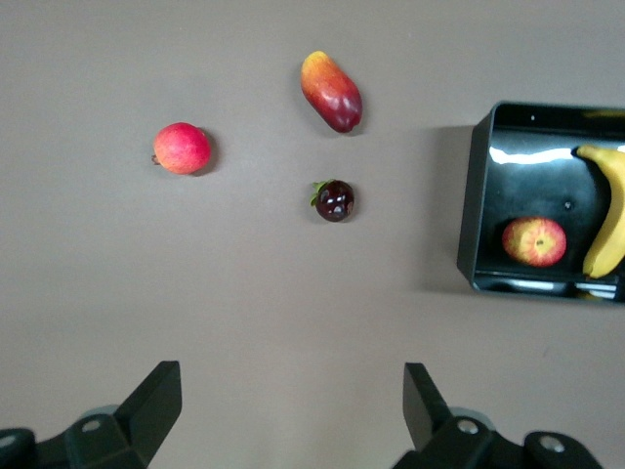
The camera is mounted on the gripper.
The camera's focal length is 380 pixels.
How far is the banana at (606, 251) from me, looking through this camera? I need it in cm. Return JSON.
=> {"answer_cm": 52.7}
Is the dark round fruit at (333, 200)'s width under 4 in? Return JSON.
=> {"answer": true}
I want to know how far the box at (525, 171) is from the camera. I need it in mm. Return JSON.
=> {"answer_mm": 559}
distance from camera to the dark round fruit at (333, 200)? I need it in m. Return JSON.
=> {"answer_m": 0.542}
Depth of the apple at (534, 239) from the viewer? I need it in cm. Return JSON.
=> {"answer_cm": 50.6}
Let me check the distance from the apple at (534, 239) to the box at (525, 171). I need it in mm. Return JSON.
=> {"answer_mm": 116}
